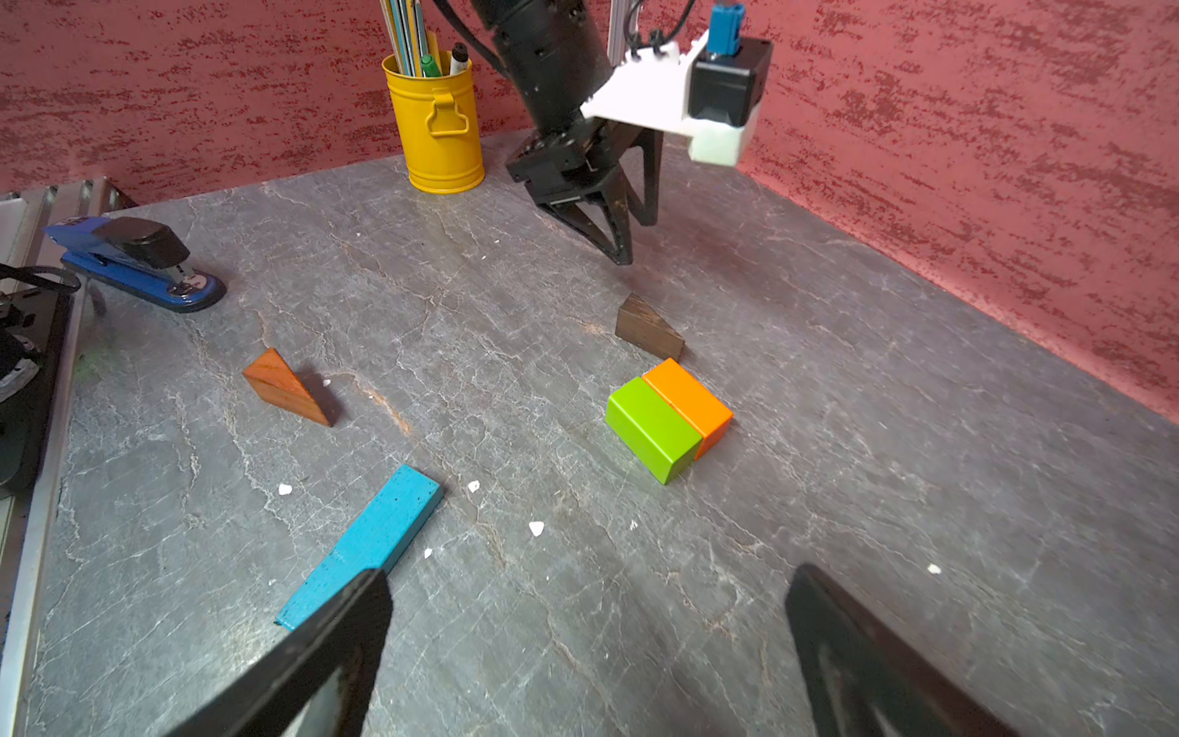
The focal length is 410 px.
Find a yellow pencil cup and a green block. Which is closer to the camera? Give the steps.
Yellow pencil cup: at (431, 101), depth ≈ 42.6 cm
Green block: at (657, 433), depth ≈ 26.5 cm
Compare the depths: 26.5 < 42.6
Closer to the camera: green block
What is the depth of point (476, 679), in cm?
20.4
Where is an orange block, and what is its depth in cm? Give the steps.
Position in the image: (669, 379)
Endpoints: (664, 361), (717, 440)
Span in the image = √((717 - 664)² + (440 - 361)²) = 95 px
Real span ≈ 6.3 cm
Distance from the camera = focal length · real span / span in the image = 410 · 6.3 / 95 = 27.2 cm
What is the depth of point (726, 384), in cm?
33.3
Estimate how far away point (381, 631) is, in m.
0.092
